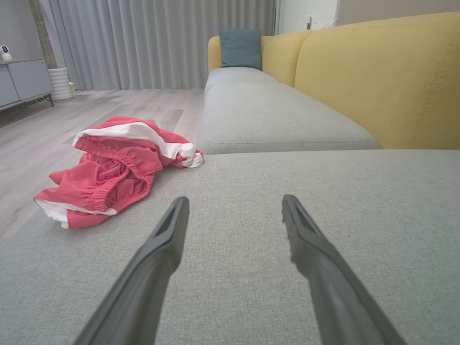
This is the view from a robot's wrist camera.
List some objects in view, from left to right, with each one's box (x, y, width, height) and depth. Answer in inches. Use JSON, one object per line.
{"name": "red and white clothing", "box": [34, 116, 170, 113], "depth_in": 13.4}
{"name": "white ribbed pot", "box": [48, 68, 25, 33], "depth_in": 105.7}
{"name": "gray curtain", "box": [52, 0, 223, 90], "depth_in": 126.4}
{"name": "dark teal pillow", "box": [219, 29, 43, 41], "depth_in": 98.9}

